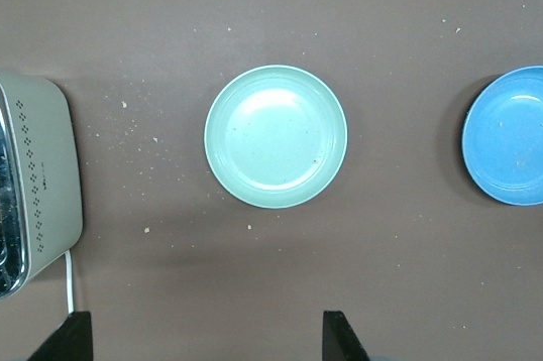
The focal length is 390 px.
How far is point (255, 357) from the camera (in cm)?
61.2
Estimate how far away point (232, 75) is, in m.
0.55
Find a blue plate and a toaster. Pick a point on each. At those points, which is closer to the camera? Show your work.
Blue plate: pixel (509, 122), depth ~ 56.3 cm
Toaster: pixel (18, 112), depth ~ 40.4 cm
Compare the depths: 40.4 < 56.3
Answer: toaster
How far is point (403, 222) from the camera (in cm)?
58.8
